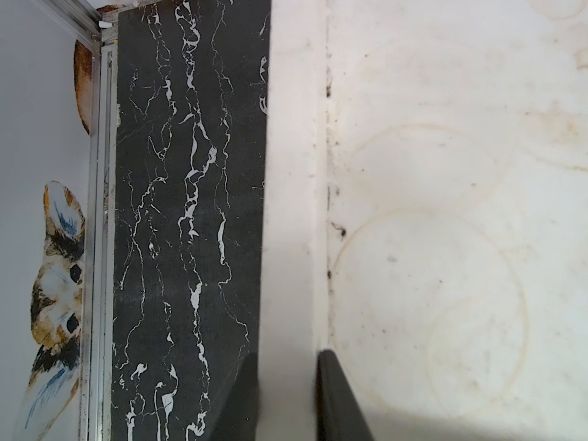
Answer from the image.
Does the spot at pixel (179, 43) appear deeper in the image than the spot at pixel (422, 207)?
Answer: yes
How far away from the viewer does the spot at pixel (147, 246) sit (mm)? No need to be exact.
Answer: 404 mm
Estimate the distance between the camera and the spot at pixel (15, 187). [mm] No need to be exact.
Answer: 375 mm
